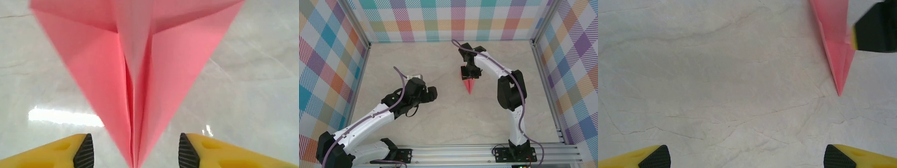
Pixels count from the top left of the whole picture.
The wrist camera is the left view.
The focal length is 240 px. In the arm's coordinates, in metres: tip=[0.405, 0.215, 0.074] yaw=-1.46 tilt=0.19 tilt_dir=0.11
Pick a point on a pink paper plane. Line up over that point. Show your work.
Pink paper plane: at (135, 30)
Spot straight below the gripper: (135, 91)
Offset right in the image ≈ 0.000 m
Offset up in the image ≈ 0.036 m
Image right, in the arm's axes = (cos(yaw), sin(yaw)) = (cos(-1.46), sin(-1.46)) = (0.111, -0.994)
Image up, in the arm's axes = (-sin(yaw), cos(yaw)) = (0.994, 0.111)
Move = offset right × image right + offset up × image up = 0.000 × (0.111, -0.994) + 0.036 × (0.994, 0.111) = (0.036, 0.004) m
Target = tip + move = (0.405, 0.215) + (0.036, 0.004) = (0.441, 0.219) m
Distance to move = √(0.036² + 0.004²) = 0.036 m
Lined up already (within 0.02 m)? 0.036 ≥ 0.02, so no
